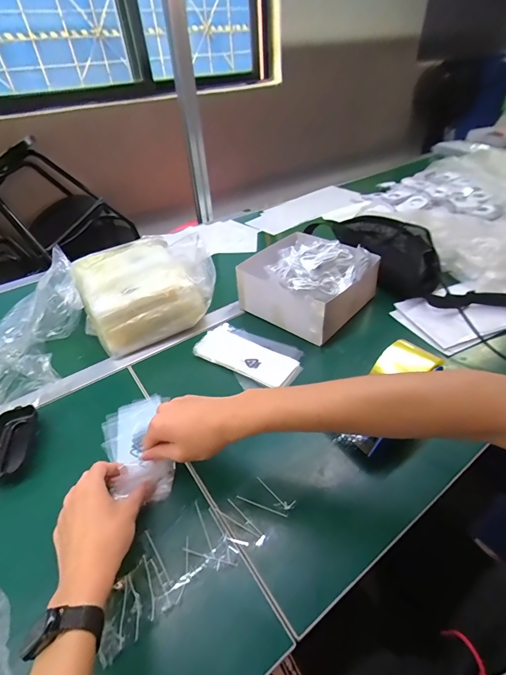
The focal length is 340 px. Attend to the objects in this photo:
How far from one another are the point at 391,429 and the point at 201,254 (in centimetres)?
45.5

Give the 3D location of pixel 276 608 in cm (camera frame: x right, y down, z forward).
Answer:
(2.3, 26.3, 32.6)

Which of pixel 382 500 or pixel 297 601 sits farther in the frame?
pixel 382 500

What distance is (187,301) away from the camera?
0.607 meters

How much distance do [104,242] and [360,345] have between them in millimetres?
1512

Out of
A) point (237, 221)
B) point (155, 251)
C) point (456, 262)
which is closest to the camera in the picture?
point (155, 251)

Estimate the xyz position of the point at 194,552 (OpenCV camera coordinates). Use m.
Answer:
(-0.063, 0.231, 0.361)

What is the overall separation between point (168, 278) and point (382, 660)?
620 mm

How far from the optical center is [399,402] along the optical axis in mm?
306

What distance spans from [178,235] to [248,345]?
22.12 inches

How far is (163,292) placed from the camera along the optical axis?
57.4cm

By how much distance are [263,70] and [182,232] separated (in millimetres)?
1802

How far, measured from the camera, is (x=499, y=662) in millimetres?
415

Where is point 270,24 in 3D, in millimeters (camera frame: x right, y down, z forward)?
(98, -1747, 1878)

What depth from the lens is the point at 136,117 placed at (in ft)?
4.998

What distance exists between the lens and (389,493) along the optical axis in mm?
416

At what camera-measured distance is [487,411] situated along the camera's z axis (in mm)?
288

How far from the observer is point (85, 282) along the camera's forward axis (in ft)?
1.991

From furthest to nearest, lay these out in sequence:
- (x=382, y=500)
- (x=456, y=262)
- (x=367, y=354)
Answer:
(x=456, y=262) > (x=367, y=354) > (x=382, y=500)

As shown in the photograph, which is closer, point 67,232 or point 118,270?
point 118,270

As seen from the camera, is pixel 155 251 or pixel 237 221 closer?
pixel 155 251

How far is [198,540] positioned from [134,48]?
2016mm

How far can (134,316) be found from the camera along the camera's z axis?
575 mm
